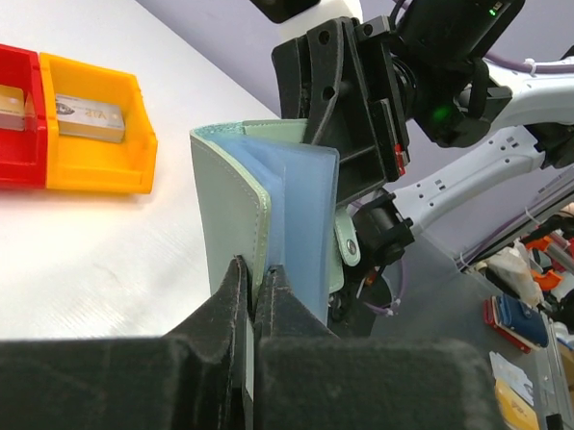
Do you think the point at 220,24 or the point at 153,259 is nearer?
the point at 153,259

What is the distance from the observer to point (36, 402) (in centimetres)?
2.9

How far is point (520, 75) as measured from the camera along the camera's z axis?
1.221 ft

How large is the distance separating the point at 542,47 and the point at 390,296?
489 mm

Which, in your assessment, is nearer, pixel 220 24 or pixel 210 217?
pixel 210 217

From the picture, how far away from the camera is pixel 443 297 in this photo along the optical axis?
29.13 inches

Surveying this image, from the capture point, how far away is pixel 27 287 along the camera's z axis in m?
0.367

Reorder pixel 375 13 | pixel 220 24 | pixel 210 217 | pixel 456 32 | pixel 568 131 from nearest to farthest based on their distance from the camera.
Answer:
1. pixel 210 217
2. pixel 456 32
3. pixel 568 131
4. pixel 375 13
5. pixel 220 24

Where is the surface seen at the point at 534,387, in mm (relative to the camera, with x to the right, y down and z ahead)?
(466, 325, 701)

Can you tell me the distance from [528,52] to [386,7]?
25.4 cm

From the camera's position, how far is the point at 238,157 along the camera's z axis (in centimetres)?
15.4

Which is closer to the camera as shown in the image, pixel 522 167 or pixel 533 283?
pixel 522 167

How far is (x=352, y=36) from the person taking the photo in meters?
0.220

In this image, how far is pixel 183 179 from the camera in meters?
0.575

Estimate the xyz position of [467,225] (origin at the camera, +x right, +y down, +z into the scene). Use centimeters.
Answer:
(39.6, 2.4, 82.9)

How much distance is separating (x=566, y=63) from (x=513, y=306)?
523mm

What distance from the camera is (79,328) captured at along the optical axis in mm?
368

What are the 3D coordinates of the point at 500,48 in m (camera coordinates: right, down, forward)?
(0.367, -0.287, 0.656)

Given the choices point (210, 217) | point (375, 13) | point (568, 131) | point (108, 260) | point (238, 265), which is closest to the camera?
point (238, 265)

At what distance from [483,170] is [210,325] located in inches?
20.18

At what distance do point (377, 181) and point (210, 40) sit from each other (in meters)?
0.756

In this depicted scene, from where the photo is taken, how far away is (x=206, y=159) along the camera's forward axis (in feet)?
0.523

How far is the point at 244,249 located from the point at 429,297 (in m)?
0.656
